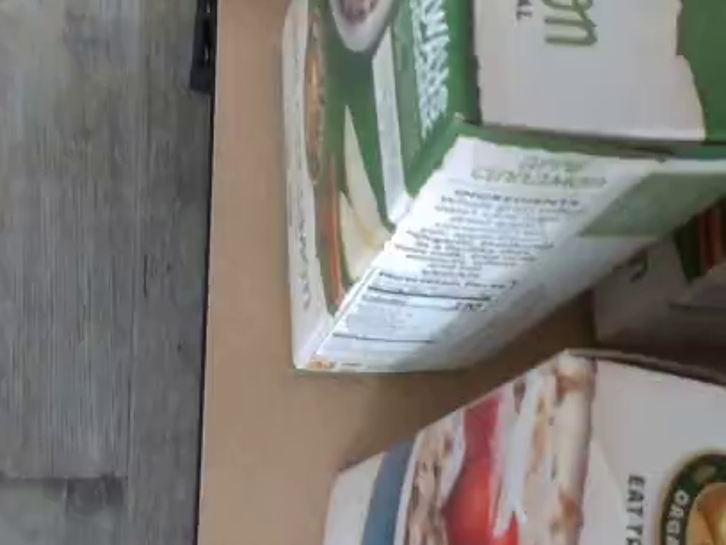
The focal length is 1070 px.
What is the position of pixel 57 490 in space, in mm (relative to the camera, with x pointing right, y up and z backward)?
(-119, -85, -419)

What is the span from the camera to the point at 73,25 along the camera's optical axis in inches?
18.97

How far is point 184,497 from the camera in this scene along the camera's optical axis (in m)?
0.427

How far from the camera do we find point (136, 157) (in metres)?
0.468

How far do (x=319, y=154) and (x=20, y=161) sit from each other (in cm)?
20.9

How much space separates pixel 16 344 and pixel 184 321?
0.216 ft

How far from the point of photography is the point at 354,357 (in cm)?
34.2

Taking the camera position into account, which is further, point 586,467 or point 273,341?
point 273,341

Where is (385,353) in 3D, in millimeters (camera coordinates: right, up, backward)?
(7, -25, -336)

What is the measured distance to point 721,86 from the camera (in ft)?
0.629

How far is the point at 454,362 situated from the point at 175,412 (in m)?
0.132

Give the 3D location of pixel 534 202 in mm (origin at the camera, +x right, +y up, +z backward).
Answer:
(33, 14, -207)

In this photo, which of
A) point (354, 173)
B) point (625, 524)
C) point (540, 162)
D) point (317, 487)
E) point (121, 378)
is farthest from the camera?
point (121, 378)

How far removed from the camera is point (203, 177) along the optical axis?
1.543 feet

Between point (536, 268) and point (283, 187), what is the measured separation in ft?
0.521

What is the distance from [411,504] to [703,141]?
10.6 centimetres

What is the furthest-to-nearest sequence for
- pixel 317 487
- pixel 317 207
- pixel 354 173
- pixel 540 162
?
1. pixel 317 487
2. pixel 317 207
3. pixel 354 173
4. pixel 540 162

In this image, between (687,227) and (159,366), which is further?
(159,366)

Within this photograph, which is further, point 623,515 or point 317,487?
point 317,487

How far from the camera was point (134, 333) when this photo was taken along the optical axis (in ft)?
1.455

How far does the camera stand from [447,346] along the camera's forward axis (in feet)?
1.091

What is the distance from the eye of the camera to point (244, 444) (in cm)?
36.0

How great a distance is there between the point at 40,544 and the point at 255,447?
0.111m
